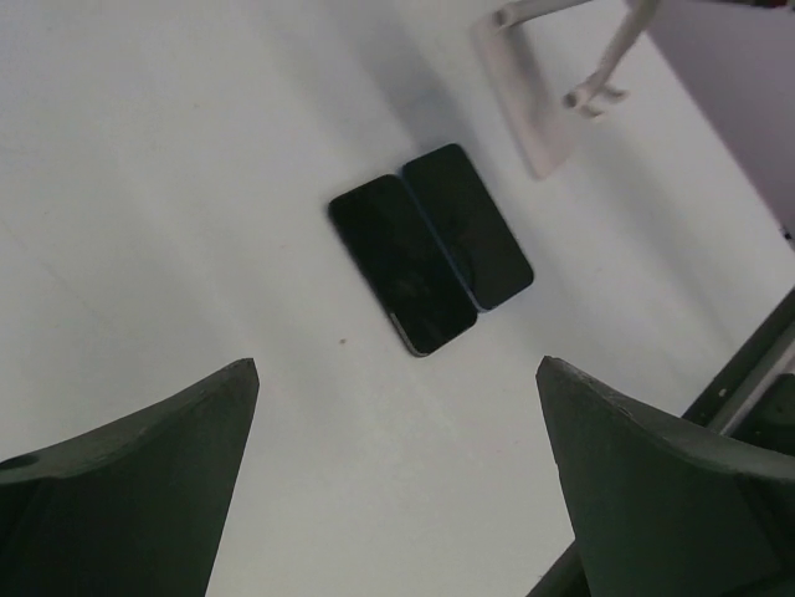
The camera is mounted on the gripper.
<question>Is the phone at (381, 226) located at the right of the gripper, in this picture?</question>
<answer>no</answer>
